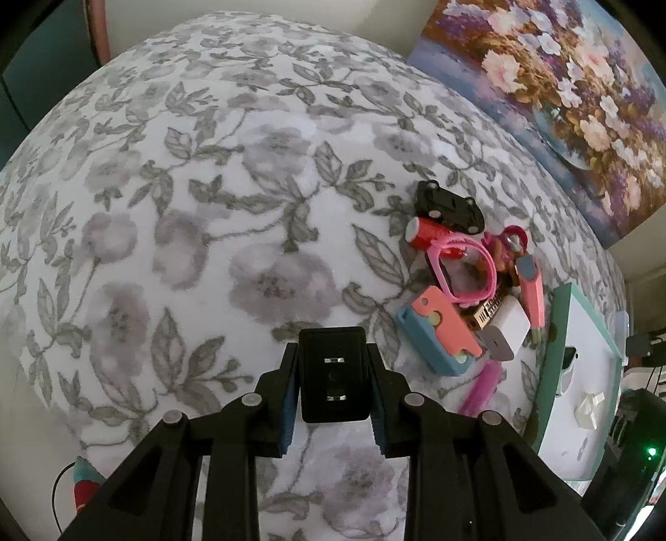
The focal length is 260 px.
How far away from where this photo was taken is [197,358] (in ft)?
0.48

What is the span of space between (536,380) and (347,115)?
356mm

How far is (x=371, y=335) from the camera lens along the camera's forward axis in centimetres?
17.9

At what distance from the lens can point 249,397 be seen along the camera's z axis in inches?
3.00

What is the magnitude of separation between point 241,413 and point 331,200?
0.17m

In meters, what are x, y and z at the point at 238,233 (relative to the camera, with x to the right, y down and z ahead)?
(-0.068, -0.028, 0.181)

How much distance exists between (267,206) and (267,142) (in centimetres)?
7.1

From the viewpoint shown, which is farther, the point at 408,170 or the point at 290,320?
the point at 408,170

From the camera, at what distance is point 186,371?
5.61 inches

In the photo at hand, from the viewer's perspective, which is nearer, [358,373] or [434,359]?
[358,373]

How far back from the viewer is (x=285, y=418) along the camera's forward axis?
7.3 centimetres

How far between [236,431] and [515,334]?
21.8 centimetres

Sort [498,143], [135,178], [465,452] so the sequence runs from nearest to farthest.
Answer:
[465,452], [135,178], [498,143]

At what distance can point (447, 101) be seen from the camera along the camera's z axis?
324 mm

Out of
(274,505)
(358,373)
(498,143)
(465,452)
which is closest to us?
(465,452)

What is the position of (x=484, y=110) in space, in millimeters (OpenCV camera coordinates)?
(272, -293, 349)

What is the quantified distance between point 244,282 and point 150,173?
140 mm

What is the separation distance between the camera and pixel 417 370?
17.8 centimetres

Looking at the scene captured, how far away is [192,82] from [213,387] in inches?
13.38

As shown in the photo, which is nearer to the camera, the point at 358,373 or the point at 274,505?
the point at 358,373

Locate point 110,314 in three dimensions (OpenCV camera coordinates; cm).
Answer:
(-16.3, 3.0, 13.8)

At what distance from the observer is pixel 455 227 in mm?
209

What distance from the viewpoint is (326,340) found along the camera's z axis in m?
0.10
